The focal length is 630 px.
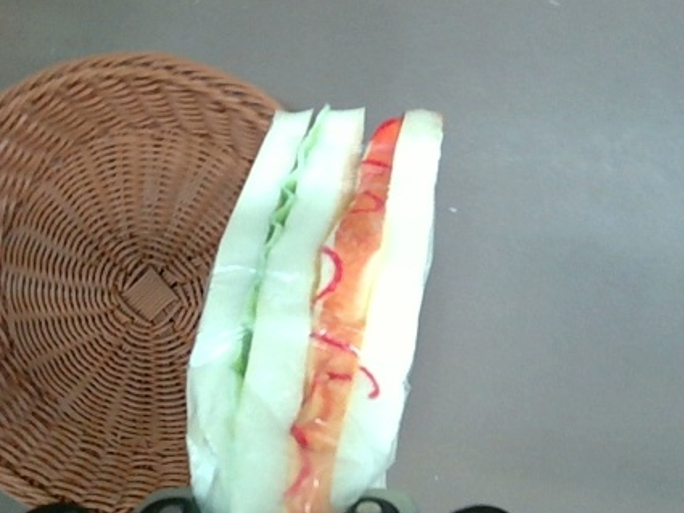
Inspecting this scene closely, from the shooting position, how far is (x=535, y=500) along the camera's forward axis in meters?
0.418

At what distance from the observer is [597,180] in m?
0.395

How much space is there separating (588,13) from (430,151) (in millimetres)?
283

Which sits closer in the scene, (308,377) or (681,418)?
(308,377)

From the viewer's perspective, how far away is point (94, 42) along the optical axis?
1.354ft

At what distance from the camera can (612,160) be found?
39.4 cm

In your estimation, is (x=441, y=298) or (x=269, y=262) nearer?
(x=269, y=262)

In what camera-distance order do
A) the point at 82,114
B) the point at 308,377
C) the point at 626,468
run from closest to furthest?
1. the point at 308,377
2. the point at 82,114
3. the point at 626,468

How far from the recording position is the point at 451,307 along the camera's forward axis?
0.410 m

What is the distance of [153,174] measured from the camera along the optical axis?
1.310ft

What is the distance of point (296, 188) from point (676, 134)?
324 millimetres

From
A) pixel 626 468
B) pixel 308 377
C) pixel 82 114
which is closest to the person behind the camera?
pixel 308 377

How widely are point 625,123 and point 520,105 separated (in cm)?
6.6

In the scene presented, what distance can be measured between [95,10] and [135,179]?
118 millimetres

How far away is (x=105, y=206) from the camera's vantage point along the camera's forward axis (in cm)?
40.3

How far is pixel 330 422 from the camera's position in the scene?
123 mm

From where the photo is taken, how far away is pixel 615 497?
1.356 ft

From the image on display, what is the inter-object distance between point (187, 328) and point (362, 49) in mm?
213

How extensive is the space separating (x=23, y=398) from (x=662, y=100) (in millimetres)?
457

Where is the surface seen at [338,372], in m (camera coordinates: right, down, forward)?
(-0.001, 0.024, 0.128)

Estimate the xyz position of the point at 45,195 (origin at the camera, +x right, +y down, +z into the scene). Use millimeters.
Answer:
(-195, -40, 408)

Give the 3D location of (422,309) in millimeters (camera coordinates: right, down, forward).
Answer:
(53, 35, 412)

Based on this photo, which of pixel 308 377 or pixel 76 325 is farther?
pixel 76 325
